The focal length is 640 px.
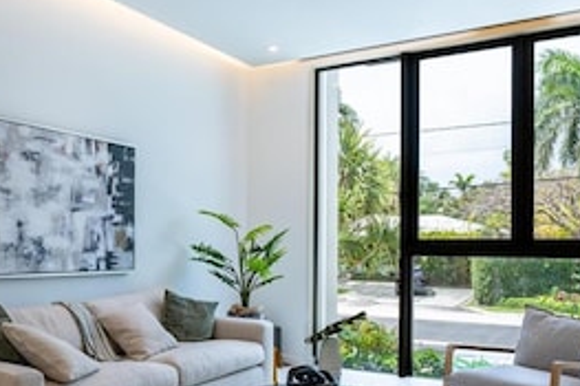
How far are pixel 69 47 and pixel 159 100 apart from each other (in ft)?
3.50

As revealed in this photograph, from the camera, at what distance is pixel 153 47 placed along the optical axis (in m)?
5.36

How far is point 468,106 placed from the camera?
5771 millimetres

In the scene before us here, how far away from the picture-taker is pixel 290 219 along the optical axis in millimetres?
6280

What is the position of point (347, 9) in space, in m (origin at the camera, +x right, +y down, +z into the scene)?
(0.38, -1.32, 4.91)

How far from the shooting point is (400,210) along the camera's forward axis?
5.93 metres

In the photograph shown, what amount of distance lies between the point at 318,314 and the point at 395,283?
0.80 metres

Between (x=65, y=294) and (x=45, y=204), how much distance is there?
0.68m

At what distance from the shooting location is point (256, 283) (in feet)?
20.3

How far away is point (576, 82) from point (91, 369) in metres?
4.29

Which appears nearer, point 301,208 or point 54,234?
point 54,234

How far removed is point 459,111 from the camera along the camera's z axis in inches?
228

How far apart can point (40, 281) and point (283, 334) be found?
8.86ft

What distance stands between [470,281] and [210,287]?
89.2 inches

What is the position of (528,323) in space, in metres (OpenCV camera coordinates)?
(1.55, 0.89, 4.55)

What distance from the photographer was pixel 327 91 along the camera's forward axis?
6427 millimetres

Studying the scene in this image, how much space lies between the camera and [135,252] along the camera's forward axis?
499 cm

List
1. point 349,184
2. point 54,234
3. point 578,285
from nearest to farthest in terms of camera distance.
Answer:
point 54,234 → point 578,285 → point 349,184

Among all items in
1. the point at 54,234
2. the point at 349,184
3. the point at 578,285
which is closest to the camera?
the point at 54,234

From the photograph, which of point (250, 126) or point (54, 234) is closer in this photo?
point (54, 234)

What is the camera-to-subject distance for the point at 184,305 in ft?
15.4

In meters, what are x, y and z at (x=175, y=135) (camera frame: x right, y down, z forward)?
(-1.03, -0.50, 5.58)

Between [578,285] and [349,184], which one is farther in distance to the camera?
[349,184]
